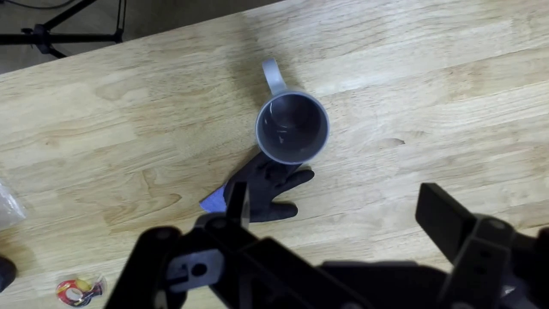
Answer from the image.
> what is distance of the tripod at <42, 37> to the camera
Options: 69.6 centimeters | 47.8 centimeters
69.6 centimeters
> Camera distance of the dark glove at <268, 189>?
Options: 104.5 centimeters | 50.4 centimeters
50.4 centimeters
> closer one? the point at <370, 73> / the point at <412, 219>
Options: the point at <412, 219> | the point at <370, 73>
the point at <370, 73>
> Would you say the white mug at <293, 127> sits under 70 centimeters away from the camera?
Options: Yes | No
Yes
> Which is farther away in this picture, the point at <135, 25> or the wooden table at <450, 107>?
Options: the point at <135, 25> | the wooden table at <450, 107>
the point at <135, 25>
